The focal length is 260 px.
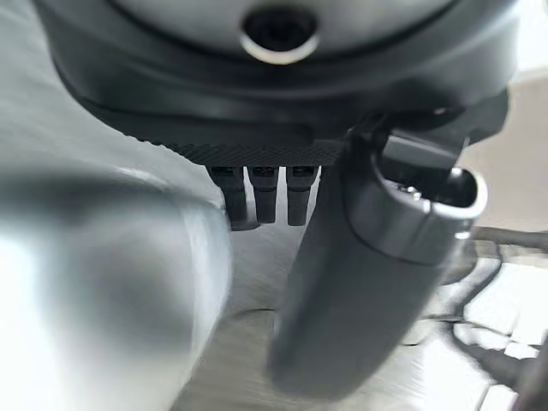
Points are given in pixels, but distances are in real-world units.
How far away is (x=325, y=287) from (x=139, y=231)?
5.3cm

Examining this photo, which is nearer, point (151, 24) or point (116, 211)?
point (151, 24)

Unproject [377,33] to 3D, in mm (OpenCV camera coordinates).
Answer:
(15, -29, 42)

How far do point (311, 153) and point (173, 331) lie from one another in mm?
63

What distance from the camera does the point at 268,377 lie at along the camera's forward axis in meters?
0.105

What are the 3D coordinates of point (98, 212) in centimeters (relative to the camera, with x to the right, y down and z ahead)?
(-4.8, 0.0, 6.6)

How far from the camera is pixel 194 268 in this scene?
0.252ft

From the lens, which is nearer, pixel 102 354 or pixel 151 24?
pixel 151 24

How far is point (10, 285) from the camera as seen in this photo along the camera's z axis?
73 mm

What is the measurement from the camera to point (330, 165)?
0.074 m

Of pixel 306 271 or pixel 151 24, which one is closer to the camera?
pixel 151 24

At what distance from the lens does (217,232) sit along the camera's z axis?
11.6 cm

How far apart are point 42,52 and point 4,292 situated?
48.7 cm

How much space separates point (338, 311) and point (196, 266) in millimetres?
44

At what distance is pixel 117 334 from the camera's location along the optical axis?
0.210 ft

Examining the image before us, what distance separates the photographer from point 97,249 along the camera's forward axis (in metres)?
0.063

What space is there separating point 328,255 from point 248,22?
0.054 m

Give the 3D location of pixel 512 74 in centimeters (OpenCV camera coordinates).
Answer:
(4.3, -2.7, 4.8)

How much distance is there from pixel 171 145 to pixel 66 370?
0.240ft

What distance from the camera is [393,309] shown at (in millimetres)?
70

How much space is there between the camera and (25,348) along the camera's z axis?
71 millimetres
